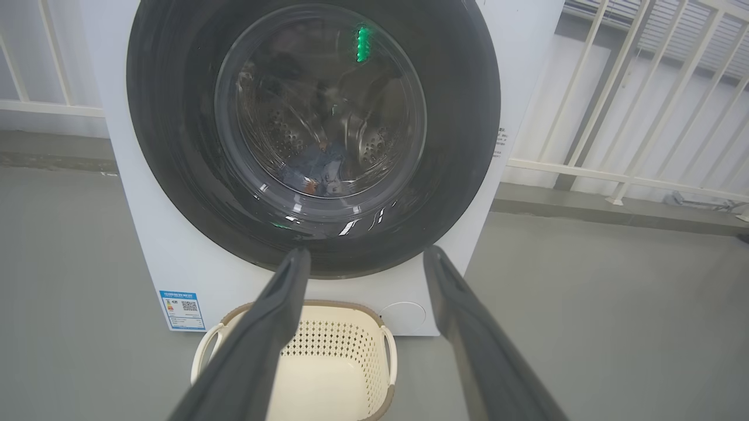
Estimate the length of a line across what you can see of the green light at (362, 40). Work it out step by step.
Actual size ≈ 4.3 cm
Edge pixels: (362, 61), (363, 26)
Size in pixels = √((363 − 362)² + (61 − 26)²) = 35 px
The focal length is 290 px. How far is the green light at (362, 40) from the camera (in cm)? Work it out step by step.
Distance = focal length × actual size / size in pixels = 290 × 4.3 / 35 = 35.6 cm
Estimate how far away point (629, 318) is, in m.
0.801
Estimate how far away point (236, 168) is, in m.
0.423
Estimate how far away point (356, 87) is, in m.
0.414
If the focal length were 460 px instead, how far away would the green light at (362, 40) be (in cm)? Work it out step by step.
Distance = focal length × actual size / size in pixels = 460 × 4.3 / 35 = 56.5 cm
